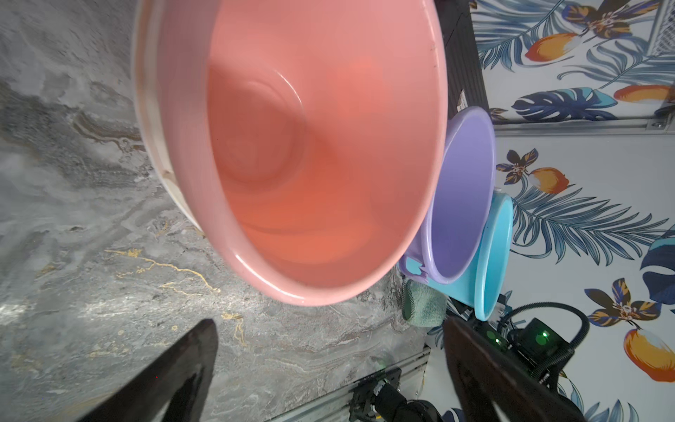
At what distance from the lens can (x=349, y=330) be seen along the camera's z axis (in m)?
0.468

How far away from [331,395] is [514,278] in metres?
0.703

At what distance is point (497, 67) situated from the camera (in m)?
0.617

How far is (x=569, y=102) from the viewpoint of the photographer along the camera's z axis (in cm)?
66.7

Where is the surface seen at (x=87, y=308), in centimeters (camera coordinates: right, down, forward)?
(-20.9, 8.7, 20.1)

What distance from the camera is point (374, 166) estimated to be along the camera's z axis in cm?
21.9

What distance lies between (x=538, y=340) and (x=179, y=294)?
598 mm

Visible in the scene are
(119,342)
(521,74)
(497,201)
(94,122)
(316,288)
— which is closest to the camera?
(316,288)

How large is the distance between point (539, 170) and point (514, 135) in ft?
0.487

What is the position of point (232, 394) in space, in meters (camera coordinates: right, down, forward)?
(-0.133, 0.243, 0.315)

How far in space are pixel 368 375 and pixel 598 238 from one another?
743mm

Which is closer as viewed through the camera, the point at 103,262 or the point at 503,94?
the point at 103,262

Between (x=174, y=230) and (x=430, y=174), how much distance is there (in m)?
0.244

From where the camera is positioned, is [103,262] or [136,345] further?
[136,345]

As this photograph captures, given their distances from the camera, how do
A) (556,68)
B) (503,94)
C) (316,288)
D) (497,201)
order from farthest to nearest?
(503,94) → (556,68) → (497,201) → (316,288)

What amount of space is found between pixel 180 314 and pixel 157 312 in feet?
0.072

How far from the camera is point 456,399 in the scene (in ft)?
0.222

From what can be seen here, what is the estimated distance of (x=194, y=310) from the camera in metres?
0.261

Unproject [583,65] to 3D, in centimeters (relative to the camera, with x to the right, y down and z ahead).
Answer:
(56.6, -28.4, 53.2)

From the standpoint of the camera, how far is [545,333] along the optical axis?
1.445 feet

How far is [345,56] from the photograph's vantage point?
200 millimetres

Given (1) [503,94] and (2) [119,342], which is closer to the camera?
(2) [119,342]

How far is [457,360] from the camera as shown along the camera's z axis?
0.076m
